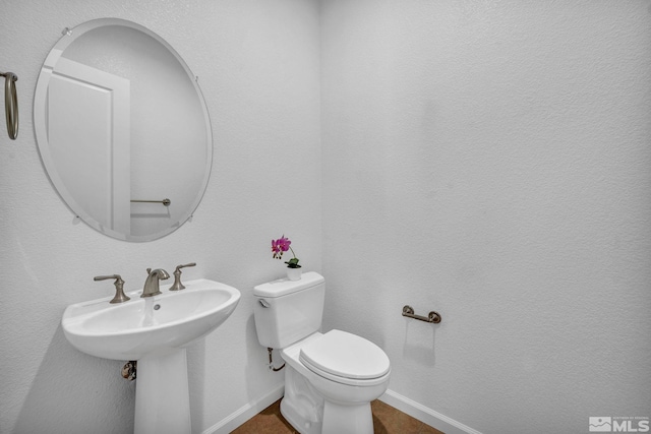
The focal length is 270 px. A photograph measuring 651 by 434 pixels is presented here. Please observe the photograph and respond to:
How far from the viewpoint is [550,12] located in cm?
108

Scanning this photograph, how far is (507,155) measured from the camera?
3.87 ft

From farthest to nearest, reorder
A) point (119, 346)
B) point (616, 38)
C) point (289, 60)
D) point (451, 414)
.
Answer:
point (289, 60) → point (451, 414) → point (616, 38) → point (119, 346)

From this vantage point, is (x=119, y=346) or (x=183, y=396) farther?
(x=183, y=396)

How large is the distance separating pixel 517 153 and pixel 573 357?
83 cm

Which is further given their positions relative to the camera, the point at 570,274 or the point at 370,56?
the point at 370,56

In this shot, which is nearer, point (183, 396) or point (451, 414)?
point (183, 396)

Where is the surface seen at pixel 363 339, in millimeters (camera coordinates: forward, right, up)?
(1378, 192, -618)

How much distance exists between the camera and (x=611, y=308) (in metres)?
1.00

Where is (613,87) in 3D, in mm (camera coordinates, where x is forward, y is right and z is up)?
(979, 1029, 461)

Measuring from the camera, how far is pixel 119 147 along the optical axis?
1056mm

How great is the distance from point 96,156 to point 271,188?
765 millimetres

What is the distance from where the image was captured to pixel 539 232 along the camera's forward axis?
3.66ft

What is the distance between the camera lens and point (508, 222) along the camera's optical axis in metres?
1.18

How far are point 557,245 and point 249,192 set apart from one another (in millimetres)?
1389

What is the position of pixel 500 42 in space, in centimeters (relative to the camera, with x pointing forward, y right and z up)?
(118, 76, 76)

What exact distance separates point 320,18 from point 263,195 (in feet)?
4.20

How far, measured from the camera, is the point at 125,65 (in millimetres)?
1062

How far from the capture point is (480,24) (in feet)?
4.05

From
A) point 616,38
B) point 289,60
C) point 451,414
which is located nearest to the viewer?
point 616,38

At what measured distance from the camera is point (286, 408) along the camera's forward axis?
1475 millimetres

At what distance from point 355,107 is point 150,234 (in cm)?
128

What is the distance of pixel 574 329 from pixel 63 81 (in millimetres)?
2050
